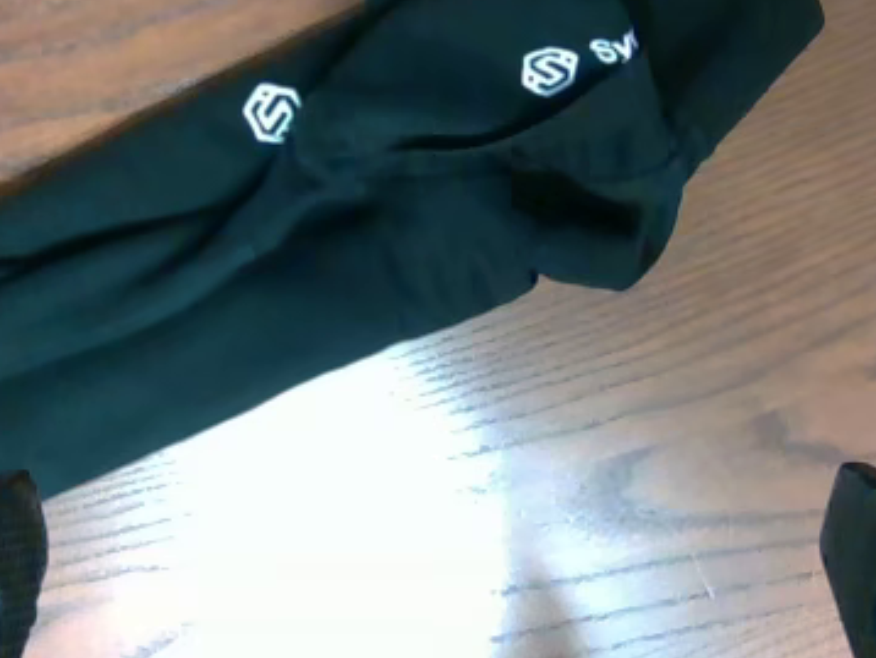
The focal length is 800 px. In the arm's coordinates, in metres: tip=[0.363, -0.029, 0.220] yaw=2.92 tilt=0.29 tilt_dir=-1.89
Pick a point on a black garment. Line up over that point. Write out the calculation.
Black garment: at (214, 260)
Spot straight below the gripper: (411, 255)
Error right in the image ≈ -0.076 m
Error up in the image ≈ -0.003 m
Image right, in the arm's axes = (cos(yaw), sin(yaw)) = (cos(2.92), sin(2.92)) = (-0.976, 0.220)
Image up, in the arm's axes = (-sin(yaw), cos(yaw)) = (-0.220, -0.976)
Move = error right * image right + error up * image up = -0.076 * (-0.976, 0.220) + (-0.003) * (-0.220, -0.976) = (0.075, -0.014) m
Goal = tip + move = (0.363, -0.029) + (0.075, -0.014) = (0.438, -0.043) m
Length of the move = sqrt(0.075^2 + (-0.014)^2) = 0.076 m
Lined up already (within 0.02 m)? 0.076 >= 0.02, so no
